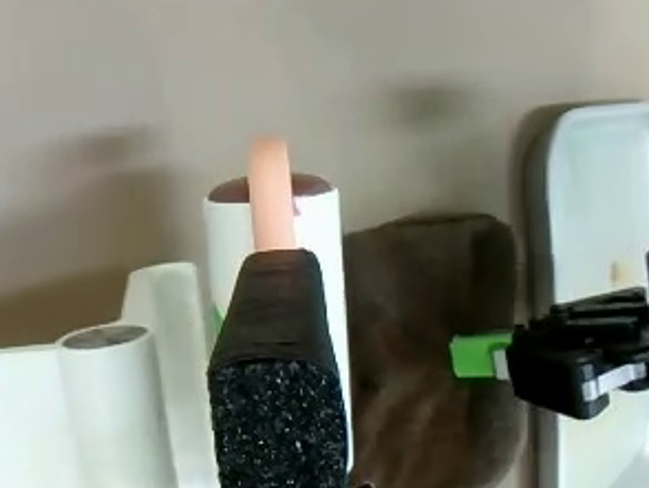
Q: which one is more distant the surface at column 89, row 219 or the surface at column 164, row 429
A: the surface at column 89, row 219
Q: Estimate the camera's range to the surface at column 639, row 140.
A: around 0.687 m
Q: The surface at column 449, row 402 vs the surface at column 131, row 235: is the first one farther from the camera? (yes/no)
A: yes
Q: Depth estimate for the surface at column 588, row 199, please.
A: around 0.601 m
